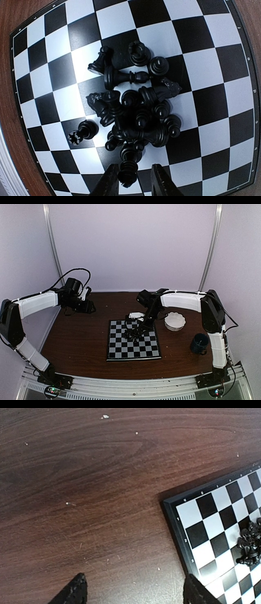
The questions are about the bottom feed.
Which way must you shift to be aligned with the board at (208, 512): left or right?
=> right
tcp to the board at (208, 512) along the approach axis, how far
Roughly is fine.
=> 15 centimetres
